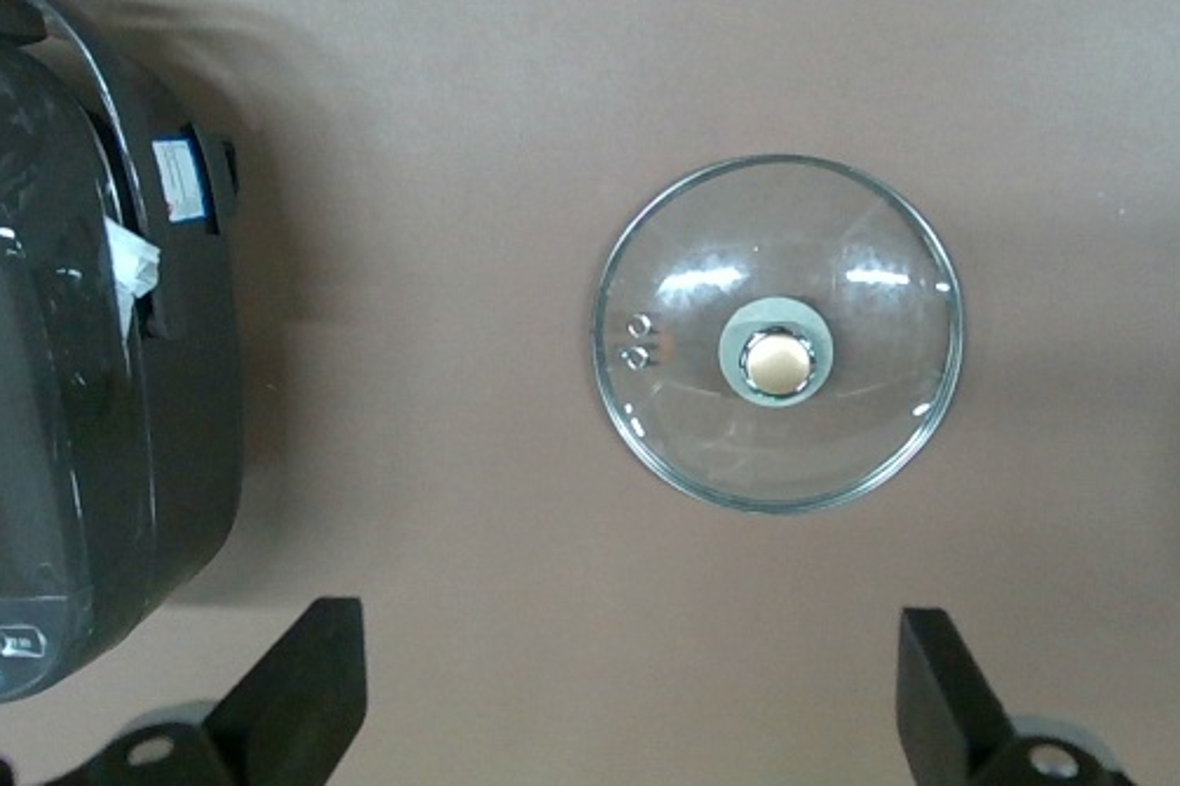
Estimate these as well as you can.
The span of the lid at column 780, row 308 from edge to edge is 24 centimeters.
